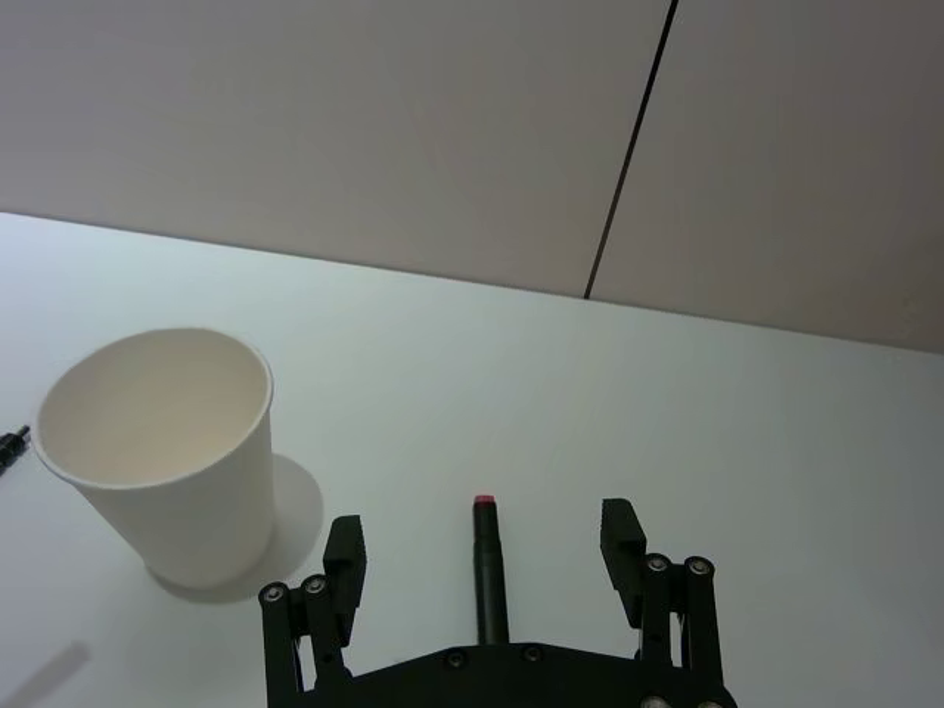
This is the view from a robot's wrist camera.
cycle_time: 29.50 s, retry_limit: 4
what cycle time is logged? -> The logged cycle time is 29.50 s.
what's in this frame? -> A black two-fingered gripper is over a white surface with an empty white cup on the left and a thin black stick with a red end between its fingers.
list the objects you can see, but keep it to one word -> Cup
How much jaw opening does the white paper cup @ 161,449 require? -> 8.6cm
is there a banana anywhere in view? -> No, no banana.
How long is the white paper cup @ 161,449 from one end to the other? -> 12.1cm
